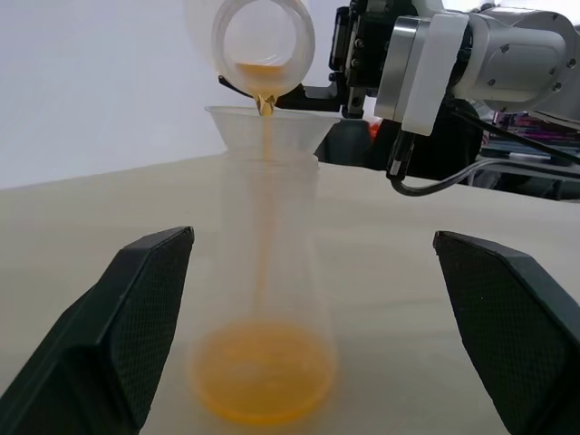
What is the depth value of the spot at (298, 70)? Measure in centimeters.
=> around 19.6 cm
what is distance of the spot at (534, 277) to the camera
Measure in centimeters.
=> around 6.8 cm
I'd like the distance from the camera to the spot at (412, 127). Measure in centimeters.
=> around 16.5 cm
